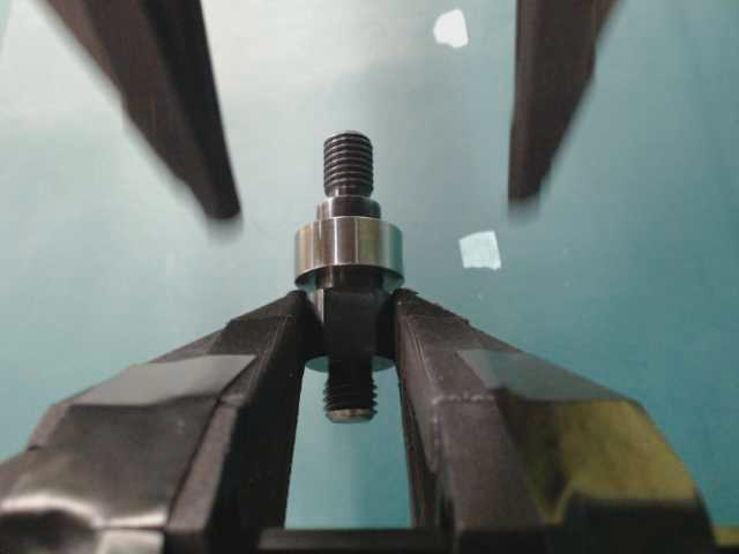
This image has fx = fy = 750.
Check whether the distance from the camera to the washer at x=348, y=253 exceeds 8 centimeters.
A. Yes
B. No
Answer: A
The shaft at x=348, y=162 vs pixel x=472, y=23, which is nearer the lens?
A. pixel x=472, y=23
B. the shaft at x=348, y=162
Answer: B
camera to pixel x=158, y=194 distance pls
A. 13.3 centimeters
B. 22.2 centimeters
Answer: B
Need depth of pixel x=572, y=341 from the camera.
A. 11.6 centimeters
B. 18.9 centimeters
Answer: B
